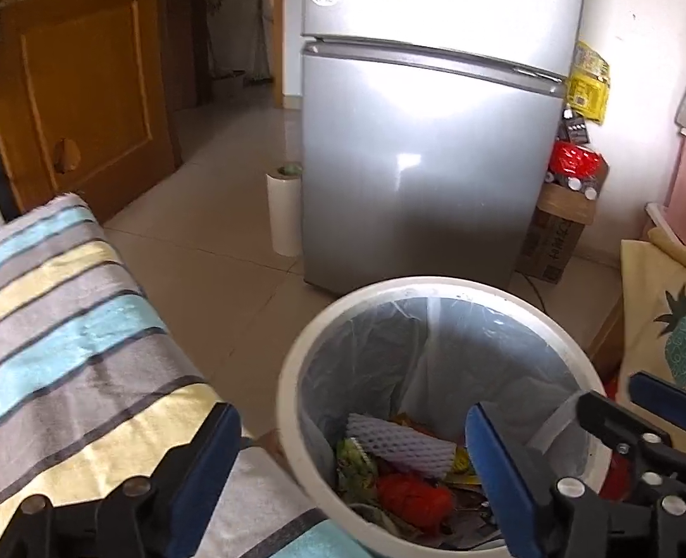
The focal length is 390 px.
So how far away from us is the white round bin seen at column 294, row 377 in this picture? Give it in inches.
Around 10.1 inches

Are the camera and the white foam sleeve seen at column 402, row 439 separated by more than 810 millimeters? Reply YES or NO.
NO

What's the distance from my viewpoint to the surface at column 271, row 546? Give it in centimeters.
Around 13.3 centimeters

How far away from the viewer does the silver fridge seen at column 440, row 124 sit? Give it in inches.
Around 24.8 inches

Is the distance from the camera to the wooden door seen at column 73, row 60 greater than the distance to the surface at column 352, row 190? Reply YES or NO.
YES

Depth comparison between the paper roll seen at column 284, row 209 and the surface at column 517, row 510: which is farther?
The paper roll seen at column 284, row 209

